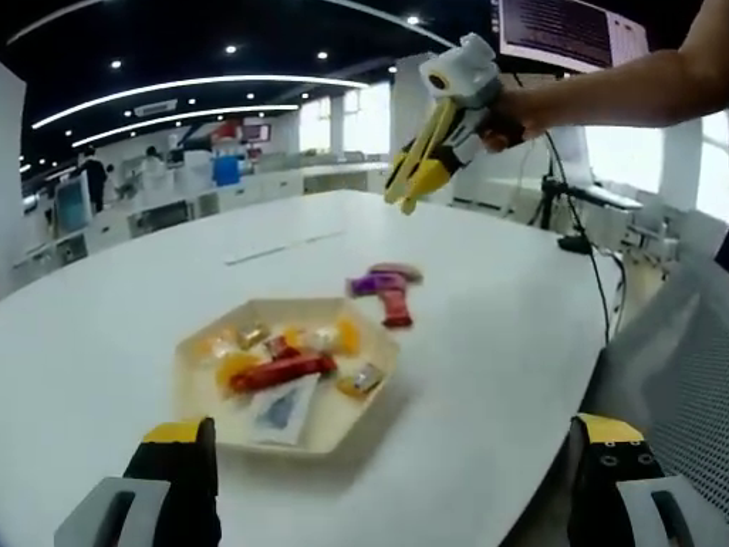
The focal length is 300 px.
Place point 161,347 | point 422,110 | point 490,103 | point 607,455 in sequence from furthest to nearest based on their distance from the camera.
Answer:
point 422,110, point 161,347, point 490,103, point 607,455

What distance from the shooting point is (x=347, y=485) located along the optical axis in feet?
0.54

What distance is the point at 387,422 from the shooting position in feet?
0.70

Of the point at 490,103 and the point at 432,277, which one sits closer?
the point at 490,103

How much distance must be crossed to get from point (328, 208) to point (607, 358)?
90.5 cm

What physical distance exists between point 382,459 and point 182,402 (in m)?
0.17

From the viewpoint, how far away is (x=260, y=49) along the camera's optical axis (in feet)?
11.17

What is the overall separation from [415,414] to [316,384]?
8.7 centimetres

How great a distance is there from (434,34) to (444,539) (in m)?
4.29

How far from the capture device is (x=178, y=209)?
8.533ft

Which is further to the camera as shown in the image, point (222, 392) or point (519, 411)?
point (222, 392)

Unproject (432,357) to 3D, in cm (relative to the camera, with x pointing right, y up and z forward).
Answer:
(6.8, -8.4, 28.8)

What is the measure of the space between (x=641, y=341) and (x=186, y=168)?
268.4cm

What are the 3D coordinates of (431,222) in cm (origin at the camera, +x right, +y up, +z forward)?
(18.2, 14.2, 80.9)

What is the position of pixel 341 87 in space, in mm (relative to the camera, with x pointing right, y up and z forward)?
(-524, 3671, 5116)

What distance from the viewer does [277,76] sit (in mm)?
4314

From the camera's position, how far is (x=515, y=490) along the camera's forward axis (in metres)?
0.14

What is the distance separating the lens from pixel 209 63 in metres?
3.40

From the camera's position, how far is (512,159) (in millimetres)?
3890

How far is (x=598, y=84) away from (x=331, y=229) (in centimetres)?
64.0

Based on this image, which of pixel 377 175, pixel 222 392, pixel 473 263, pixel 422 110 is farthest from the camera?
pixel 422 110

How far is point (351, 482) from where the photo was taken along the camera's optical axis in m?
0.17

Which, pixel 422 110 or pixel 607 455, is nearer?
pixel 607 455
